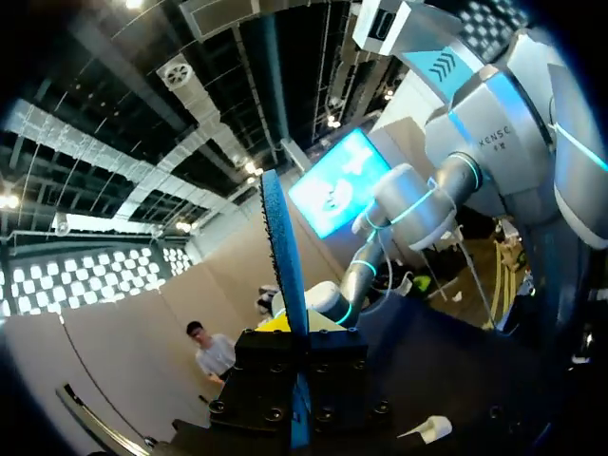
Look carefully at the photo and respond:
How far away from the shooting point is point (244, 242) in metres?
2.577

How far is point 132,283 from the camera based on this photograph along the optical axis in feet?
13.504

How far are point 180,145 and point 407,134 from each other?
4367 mm

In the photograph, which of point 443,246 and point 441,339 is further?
point 443,246

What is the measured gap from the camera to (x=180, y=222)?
6.396 metres

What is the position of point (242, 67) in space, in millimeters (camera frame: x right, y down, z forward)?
(-1280, -3534, 3088)

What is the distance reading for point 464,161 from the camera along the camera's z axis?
1.212ft

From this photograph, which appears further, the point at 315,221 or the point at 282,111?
the point at 282,111

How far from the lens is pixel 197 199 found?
5634 millimetres

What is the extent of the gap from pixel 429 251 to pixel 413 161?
1158mm

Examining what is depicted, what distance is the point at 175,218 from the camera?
6.076 m

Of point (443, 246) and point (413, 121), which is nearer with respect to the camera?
point (443, 246)

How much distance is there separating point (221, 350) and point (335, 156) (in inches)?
92.88

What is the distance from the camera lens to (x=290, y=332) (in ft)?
0.275

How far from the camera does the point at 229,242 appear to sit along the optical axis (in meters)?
2.612

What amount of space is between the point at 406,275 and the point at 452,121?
1.503 meters

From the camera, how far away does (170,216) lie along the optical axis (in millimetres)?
5788

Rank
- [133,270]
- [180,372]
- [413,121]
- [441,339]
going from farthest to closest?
[133,270], [413,121], [180,372], [441,339]

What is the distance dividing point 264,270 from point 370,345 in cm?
197.2

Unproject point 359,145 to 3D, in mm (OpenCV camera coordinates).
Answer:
(496, -754, 1581)

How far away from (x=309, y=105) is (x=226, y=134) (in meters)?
2.663

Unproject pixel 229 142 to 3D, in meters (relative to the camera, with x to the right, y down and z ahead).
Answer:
(-1.873, -2.304, 4.559)

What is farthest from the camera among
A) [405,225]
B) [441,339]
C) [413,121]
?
[413,121]
